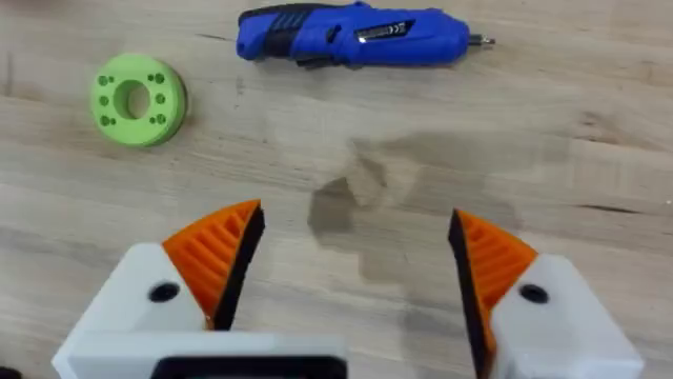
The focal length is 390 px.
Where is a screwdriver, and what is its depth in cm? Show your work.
Location: (352, 37)
Edges: (236, 36), (469, 32)
Apparent size = sqrt((469 - 236)^2 + (36 - 32)^2) = 233 px
True size: about 20.1 cm
Depth = focal length * true size / apparent size = 390 * 20.1 / 233 = 33.6 cm
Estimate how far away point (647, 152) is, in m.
0.345
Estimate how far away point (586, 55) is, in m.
0.346
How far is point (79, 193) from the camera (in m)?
0.401
